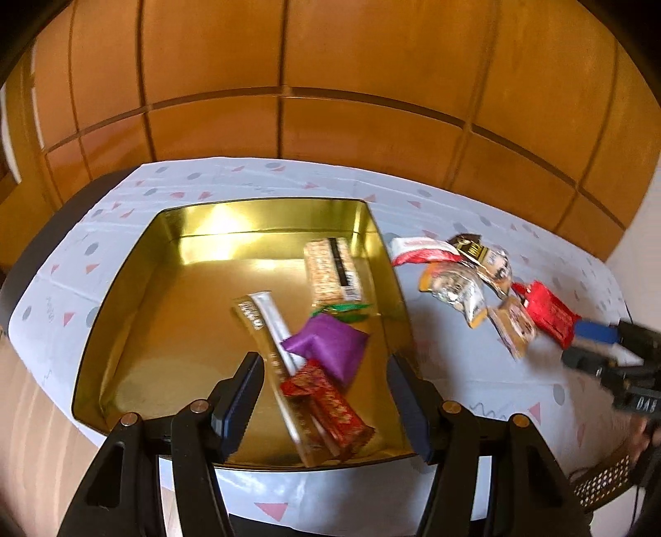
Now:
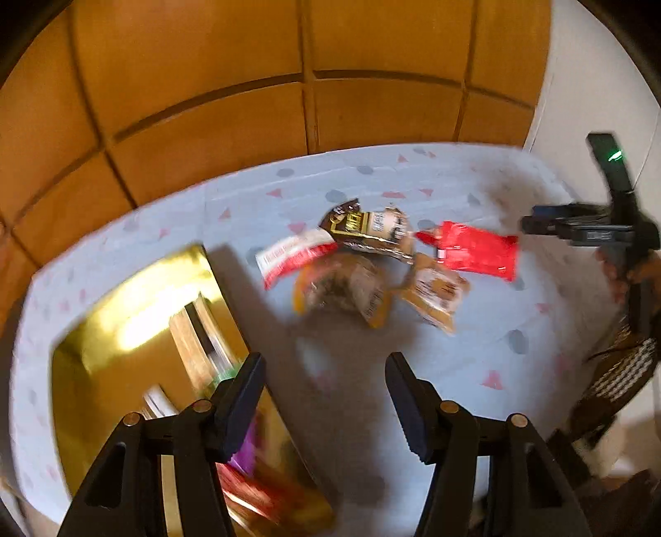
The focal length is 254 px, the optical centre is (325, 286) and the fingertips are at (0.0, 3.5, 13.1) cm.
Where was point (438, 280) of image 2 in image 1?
[522, 317]
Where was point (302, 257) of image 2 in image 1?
[434, 254]
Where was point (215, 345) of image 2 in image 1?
[350, 280]
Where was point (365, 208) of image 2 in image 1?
[484, 245]
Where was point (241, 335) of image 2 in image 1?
[373, 283]
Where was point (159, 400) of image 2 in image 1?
[268, 303]
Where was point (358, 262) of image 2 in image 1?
[472, 277]
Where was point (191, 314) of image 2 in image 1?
[333, 247]
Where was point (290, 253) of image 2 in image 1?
[426, 247]
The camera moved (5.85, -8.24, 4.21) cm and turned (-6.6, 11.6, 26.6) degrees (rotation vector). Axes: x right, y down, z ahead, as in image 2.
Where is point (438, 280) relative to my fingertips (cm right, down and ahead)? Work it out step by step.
Same point in image 1: (522, 317)
Lens distortion: too large to triangulate
Depth ≈ 22.2 cm
Right of the camera ≈ 10.6 cm
Down from the camera ≈ -0.6 cm
Offset = (right, down, depth) - fingertips = (10.6, -0.6, 22.2) - (0.0, 3.5, 13.1) = (10.6, -4.1, 9.1) cm
Would the fingertips close on that exact spot? no
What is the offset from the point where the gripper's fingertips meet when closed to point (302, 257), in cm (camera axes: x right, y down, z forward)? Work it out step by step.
Same point in image 1: (434, 254)
Lens distortion: too large to triangulate
Depth ≈ 25.3 cm
Right of the camera = (x - centre x) * depth / focal length = (302 - 325) * 25.3 / 254 = -2.3 cm
Down from the camera = (y - centre y) * depth / focal length = (257 - 286) * 25.3 / 254 = -2.9 cm
Offset = (right, down, depth) - fingertips = (-2.3, -2.9, 25.3) - (0.0, 3.5, 13.1) = (-2.3, -6.4, 12.2) cm
Would the fingertips close on that exact spot? no
